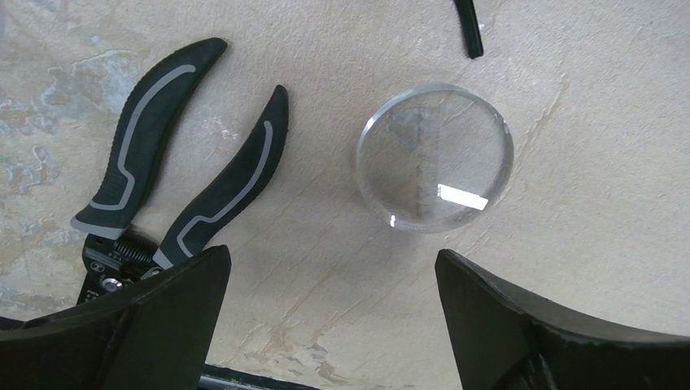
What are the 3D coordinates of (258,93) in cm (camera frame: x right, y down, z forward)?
(-3.5, -4.0, 13.6)

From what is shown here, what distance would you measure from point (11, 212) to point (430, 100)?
0.636 ft

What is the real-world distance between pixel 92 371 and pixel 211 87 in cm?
10.1

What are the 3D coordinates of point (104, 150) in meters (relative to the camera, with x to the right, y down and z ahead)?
(-0.103, -0.019, 0.147)

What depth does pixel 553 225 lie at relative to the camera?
0.547ft

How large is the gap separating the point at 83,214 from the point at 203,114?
0.070 m

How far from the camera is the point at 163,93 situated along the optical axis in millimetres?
125

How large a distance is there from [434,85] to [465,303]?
0.080 meters

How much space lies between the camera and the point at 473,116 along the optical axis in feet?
0.452

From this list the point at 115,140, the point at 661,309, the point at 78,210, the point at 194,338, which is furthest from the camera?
the point at 661,309

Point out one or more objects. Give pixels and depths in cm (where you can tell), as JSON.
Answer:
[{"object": "clear disc", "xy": [436, 158]}, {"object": "counter", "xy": [586, 97], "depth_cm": 13.7}]

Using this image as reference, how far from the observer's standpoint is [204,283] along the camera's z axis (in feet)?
0.397

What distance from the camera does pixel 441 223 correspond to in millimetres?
163

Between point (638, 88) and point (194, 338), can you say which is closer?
point (194, 338)

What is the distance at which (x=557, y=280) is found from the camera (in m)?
0.183

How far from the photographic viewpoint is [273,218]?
16.3 cm

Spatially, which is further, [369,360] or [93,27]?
[369,360]

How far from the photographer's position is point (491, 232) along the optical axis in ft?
0.552
